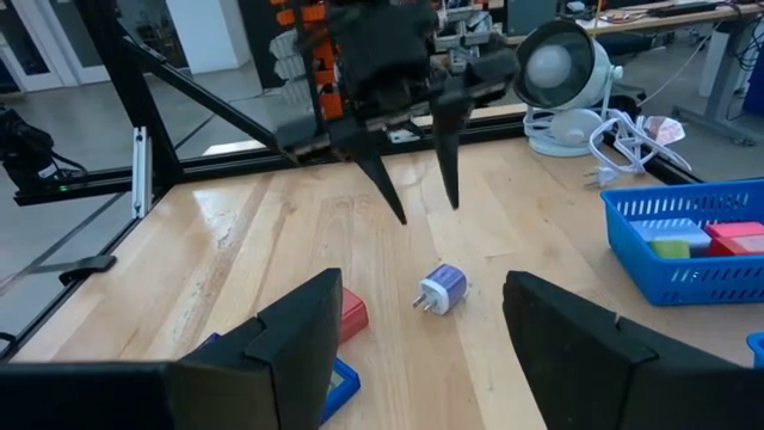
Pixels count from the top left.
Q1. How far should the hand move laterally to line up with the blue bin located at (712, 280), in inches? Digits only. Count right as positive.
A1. 9.5

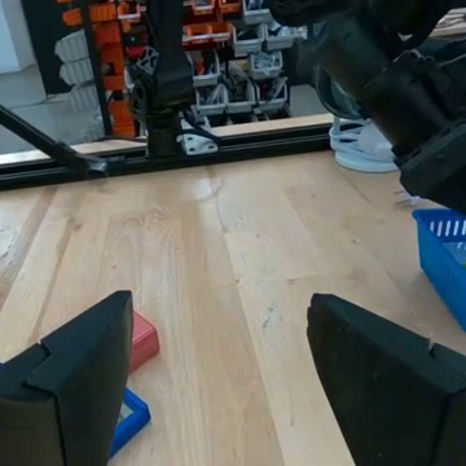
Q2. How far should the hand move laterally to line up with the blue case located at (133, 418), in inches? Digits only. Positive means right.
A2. -1.6

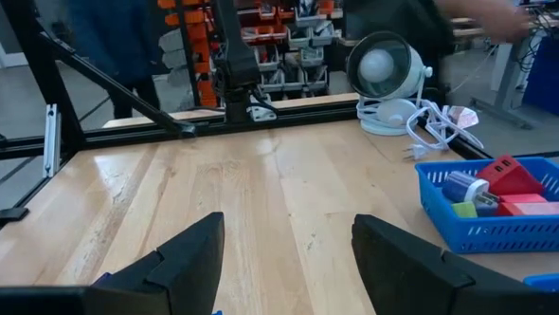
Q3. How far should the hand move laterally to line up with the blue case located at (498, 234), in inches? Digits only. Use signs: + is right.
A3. 9.1

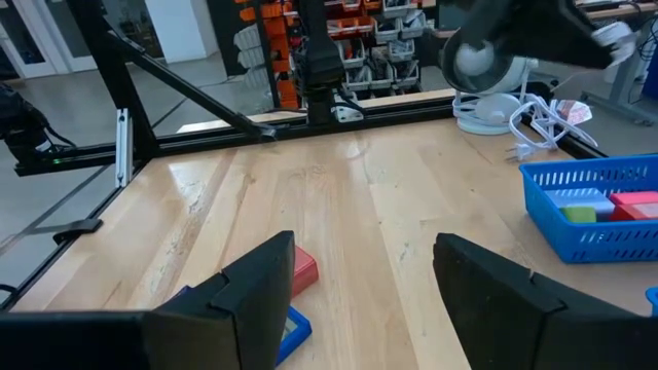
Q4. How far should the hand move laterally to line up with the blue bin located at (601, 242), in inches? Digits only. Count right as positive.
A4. 9.1

